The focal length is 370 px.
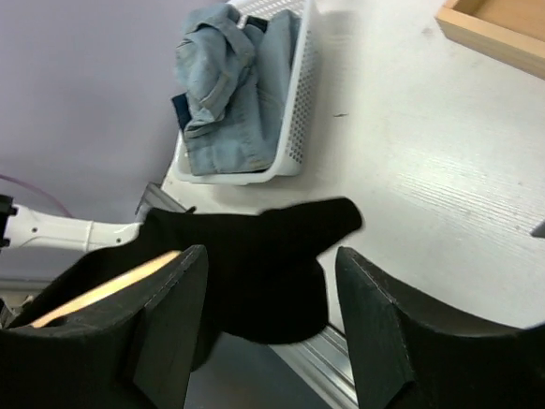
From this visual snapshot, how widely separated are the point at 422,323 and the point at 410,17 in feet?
1.98

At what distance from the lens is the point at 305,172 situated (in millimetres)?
619

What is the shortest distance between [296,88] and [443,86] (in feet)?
0.66

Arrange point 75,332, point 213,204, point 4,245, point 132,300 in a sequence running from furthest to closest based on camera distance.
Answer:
point 213,204 > point 4,245 > point 132,300 > point 75,332

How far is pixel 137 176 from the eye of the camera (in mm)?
901

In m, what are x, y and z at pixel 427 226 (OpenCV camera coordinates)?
(0.199, 0.029, 0.473)

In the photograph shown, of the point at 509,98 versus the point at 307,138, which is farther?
the point at 307,138

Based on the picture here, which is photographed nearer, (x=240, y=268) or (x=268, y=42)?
(x=240, y=268)

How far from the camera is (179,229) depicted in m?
0.23

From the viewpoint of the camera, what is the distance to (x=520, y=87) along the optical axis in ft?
1.43

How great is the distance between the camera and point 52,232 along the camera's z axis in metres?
0.55

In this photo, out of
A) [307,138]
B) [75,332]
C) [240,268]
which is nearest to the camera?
[75,332]

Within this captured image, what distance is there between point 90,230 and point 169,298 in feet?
1.81

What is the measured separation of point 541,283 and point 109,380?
451mm

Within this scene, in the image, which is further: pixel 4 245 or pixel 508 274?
pixel 4 245

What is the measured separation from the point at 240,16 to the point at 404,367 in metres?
0.60

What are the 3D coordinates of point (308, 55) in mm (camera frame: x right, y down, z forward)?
(56, -233, 570)

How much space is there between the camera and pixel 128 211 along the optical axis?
3.022ft

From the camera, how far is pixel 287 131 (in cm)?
52.5

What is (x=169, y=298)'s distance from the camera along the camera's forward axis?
0.10 m

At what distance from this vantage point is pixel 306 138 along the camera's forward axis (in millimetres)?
632

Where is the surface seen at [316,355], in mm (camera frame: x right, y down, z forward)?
(65, 219, 537)

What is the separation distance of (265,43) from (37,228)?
44.3 centimetres
